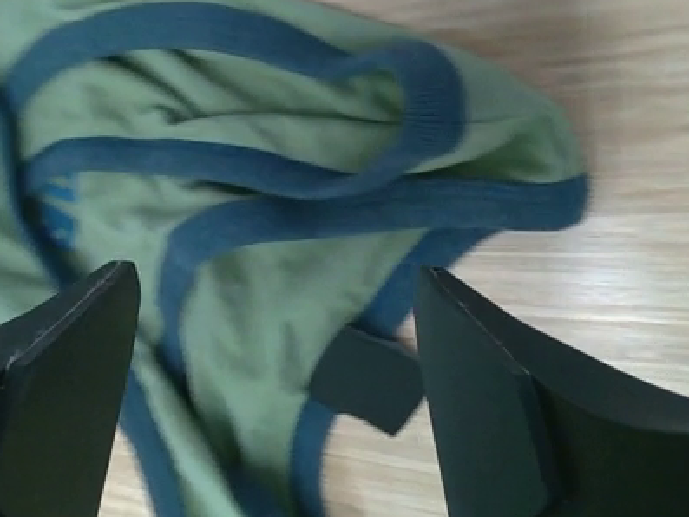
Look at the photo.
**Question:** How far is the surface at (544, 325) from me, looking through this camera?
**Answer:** about 22.8 centimeters

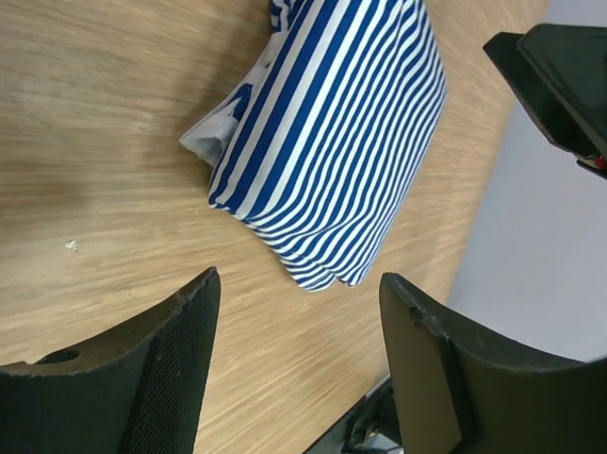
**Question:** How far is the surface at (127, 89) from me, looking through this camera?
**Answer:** about 15.3 centimeters

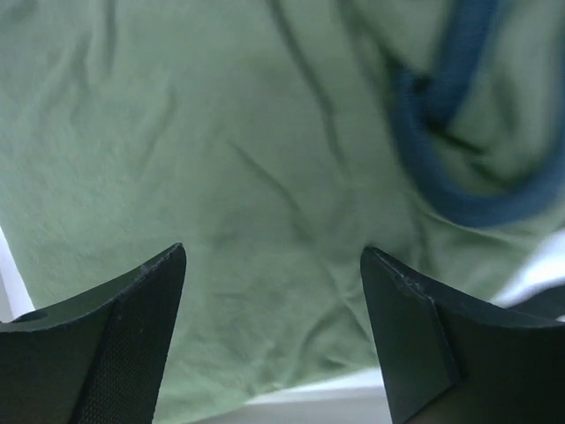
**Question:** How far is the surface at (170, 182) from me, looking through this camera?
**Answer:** about 16.3 centimeters

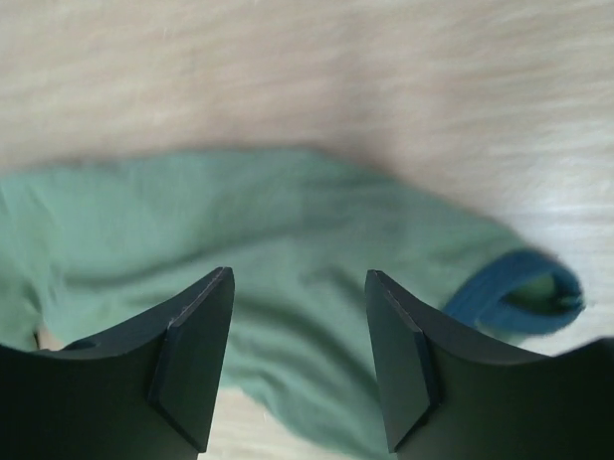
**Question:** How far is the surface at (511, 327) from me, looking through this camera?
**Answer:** about 21.5 centimeters

